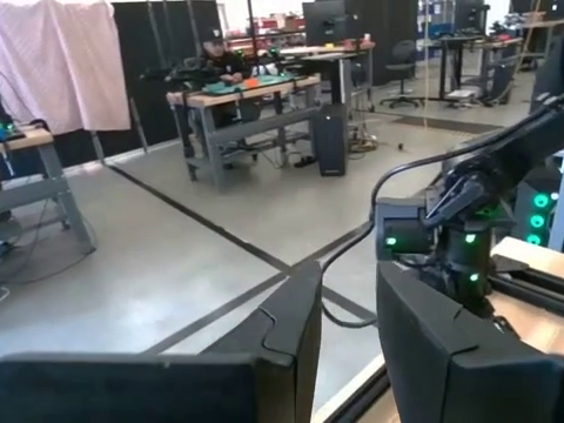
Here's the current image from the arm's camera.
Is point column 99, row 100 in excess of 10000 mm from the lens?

Nope

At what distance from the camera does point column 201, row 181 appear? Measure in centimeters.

397.2 cm

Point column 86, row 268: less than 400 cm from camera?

Yep

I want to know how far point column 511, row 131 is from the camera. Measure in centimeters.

36.1 cm

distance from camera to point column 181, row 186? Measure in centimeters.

389.4 cm

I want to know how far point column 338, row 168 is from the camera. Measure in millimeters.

3685 mm

